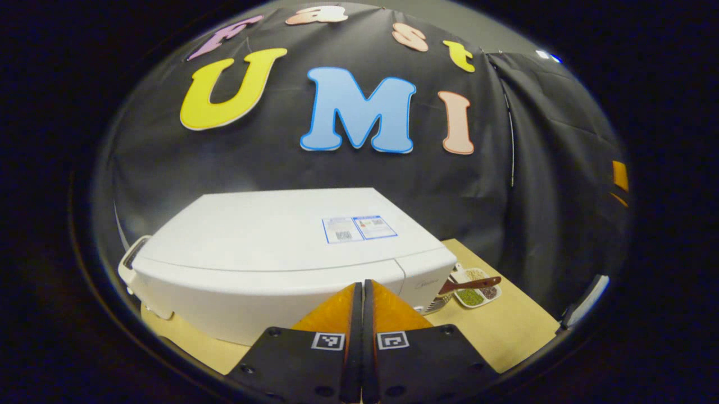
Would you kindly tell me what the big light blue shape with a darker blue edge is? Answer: A letter M
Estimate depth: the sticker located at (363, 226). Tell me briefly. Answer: The sticker located at (363, 226) sits 0.233 m from the camera.
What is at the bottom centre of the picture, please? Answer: A gripper's two jaws
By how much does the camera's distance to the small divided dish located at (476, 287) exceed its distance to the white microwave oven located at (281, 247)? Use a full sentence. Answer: Behind the white microwave oven located at (281, 247), at a greater camera distance, sits the small divided dish located at (476, 287), by 0.081 m.
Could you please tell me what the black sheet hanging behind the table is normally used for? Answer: Covering a wall or background
